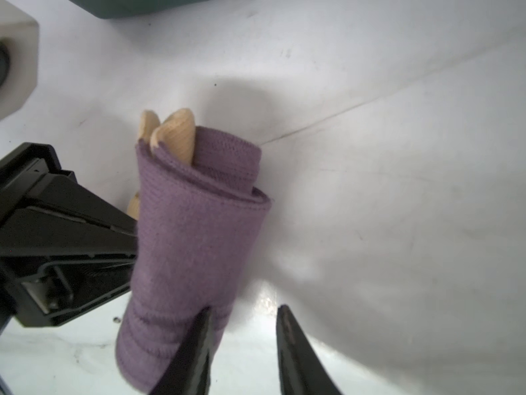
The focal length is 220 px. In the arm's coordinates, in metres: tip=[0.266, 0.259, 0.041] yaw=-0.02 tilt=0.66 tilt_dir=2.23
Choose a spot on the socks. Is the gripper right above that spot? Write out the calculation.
Socks: pixel (197, 226)
Where the gripper would land: (263, 291)
Gap right in the image ≈ -0.008 m
Gap up in the image ≈ 0.037 m
Image right, in the arm's axes = (cos(yaw), sin(yaw)) = (cos(-0.02), sin(-0.02)) = (1.000, -0.020)
Image up, in the arm's axes = (-sin(yaw), cos(yaw)) = (0.020, 1.000)
Move = gap right * image right + gap up * image up = -0.008 * (1.000, -0.020) + 0.037 * (0.020, 1.000) = (-0.007, 0.037) m
New position = tip + move = (0.266, 0.259) + (-0.007, 0.037) = (0.259, 0.296) m
Length of the move = sqrt((-0.007)^2 + 0.037^2) = 0.038 m
Lined up (within 0.02 m)? 0.038 >= 0.02, so no
